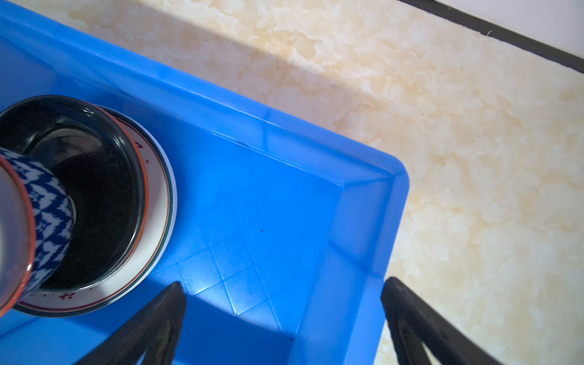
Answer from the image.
For the blue bin near [293, 198] versus the white plate near [43, 303] in the camera frame, the vertical direction is up.
Horizontal move in the image needed to bring the white plate near [43, 303] to the blue bin near [293, 198]: right.
The gripper is, relative to the black plate near [55, 128] in this image, on the right.
